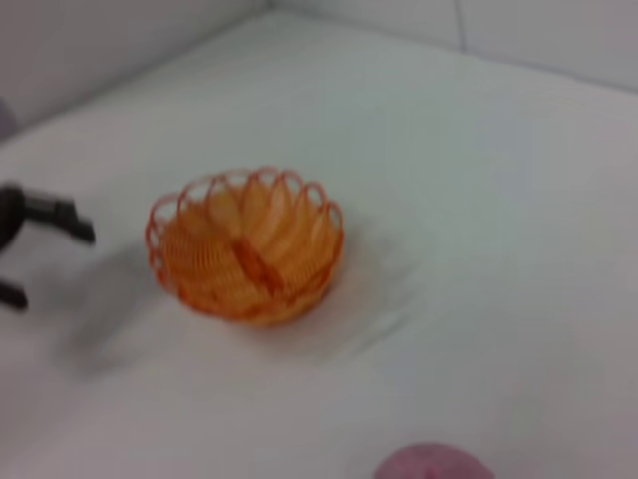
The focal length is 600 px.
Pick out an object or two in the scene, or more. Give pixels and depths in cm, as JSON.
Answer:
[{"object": "basket", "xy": [244, 244], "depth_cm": 45.6}]

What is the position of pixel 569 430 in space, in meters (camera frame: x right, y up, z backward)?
(0.116, -0.091, -0.291)

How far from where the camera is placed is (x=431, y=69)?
624 millimetres

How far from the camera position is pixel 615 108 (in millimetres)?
483

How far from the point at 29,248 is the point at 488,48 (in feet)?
1.58

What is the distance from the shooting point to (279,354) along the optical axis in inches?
14.86

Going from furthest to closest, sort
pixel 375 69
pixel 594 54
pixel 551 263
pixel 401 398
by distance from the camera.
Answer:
pixel 375 69 > pixel 594 54 > pixel 551 263 > pixel 401 398

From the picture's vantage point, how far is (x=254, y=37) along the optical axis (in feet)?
2.79

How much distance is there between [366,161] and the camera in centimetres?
52.3

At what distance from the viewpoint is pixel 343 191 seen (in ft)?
1.63

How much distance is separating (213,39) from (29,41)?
24.6cm

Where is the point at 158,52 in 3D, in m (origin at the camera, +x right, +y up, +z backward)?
(-0.240, 0.269, -0.870)

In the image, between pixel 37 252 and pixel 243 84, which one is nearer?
pixel 37 252

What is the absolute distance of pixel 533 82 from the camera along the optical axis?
1.794 ft

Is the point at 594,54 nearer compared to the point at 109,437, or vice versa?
the point at 109,437

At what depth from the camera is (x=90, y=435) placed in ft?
1.21

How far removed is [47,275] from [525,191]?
0.39m

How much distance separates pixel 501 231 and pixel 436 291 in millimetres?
68
